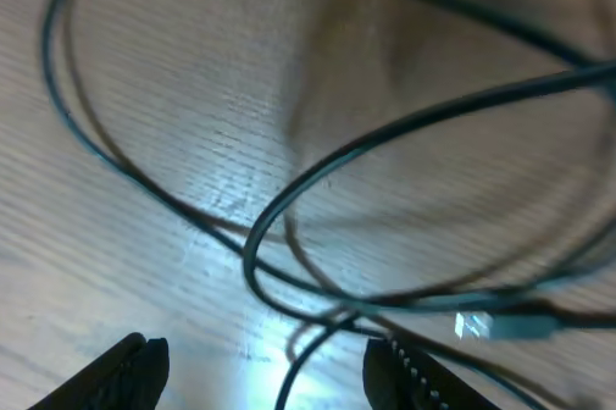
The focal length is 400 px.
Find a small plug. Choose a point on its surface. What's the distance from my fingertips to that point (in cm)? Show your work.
Where the fingertips would meet: at (262, 356), depth ≈ 9.5 cm
Small plug: at (489, 325), depth ≈ 17.7 cm
Ahead = object depth − fingertip depth = 17.7 − 9.5 = 8.2 cm
Right of the fingertips ≈ 10.1 cm
Down from the fingertips ≈ 1.5 cm
Distance = √(ahead² + right² + down²) = √(8.2² + 10.1² + 1.5²) = 13.1 cm
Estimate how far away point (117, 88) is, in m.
0.170
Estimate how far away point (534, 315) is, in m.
0.173
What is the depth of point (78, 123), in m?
0.179
